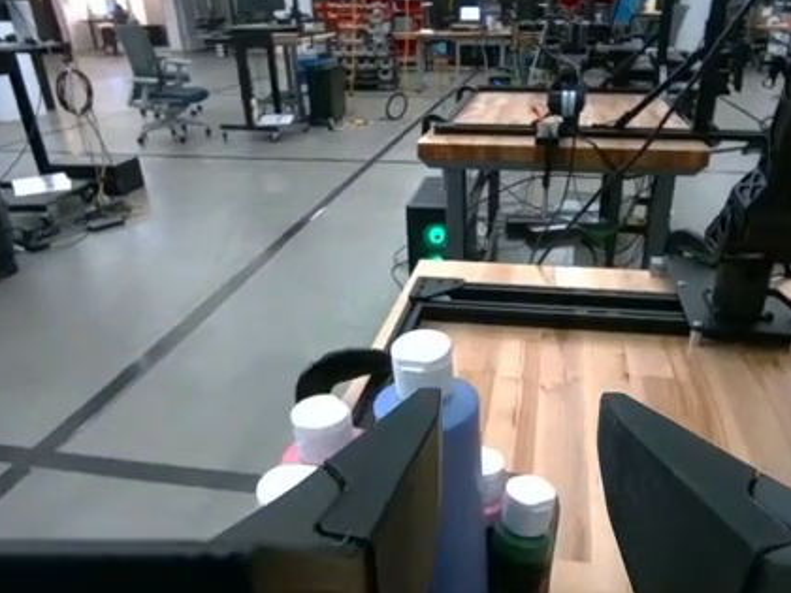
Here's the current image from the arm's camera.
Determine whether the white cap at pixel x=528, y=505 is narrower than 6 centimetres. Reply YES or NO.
YES
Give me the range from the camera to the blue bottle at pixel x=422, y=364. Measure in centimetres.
26.8 centimetres
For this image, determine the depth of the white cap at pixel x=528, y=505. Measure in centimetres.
32.1 centimetres
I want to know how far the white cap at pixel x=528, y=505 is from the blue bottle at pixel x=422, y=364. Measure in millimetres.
107 millimetres
